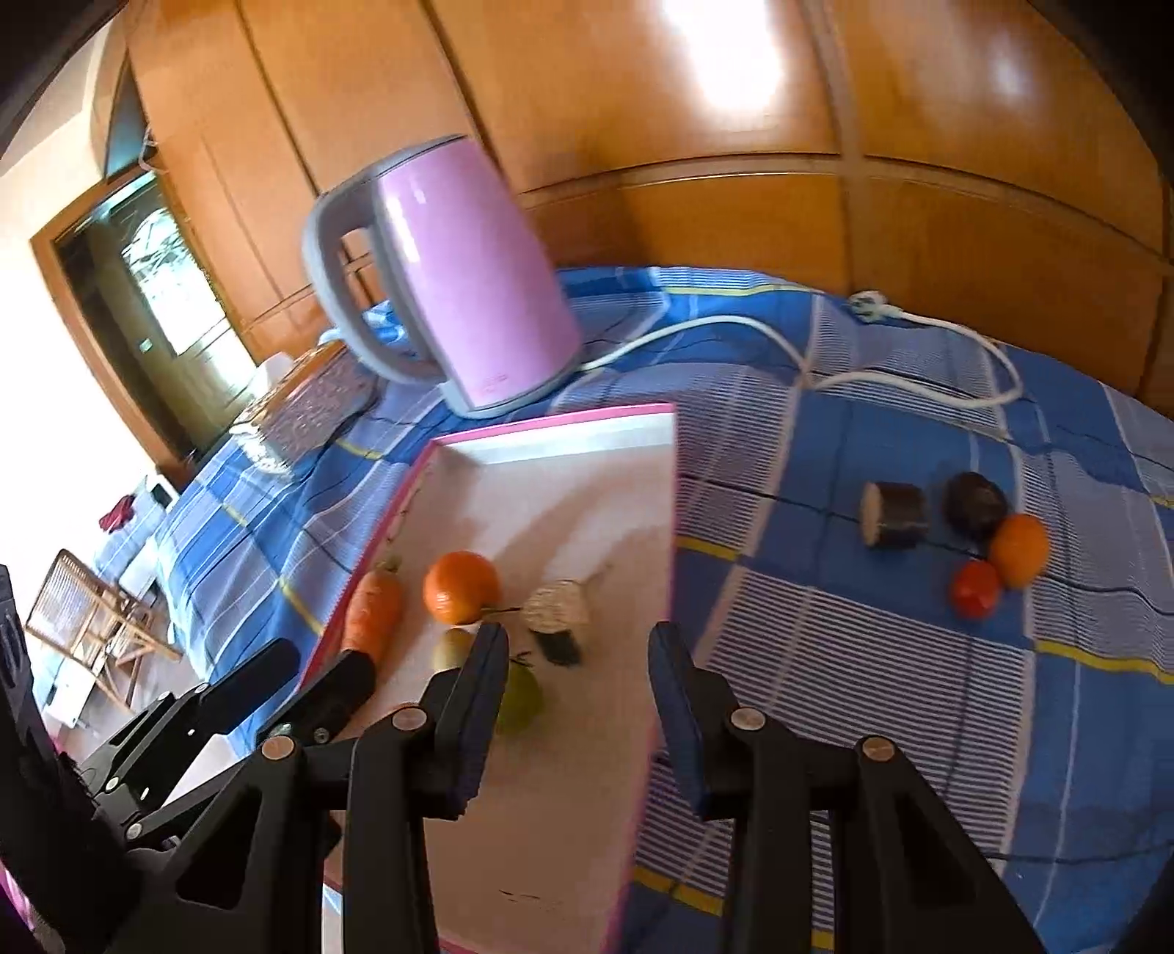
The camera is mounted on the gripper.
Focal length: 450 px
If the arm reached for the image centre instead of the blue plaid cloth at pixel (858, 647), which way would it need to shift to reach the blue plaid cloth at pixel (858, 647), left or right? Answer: right
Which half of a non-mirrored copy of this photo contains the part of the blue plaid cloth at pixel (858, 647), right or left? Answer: right
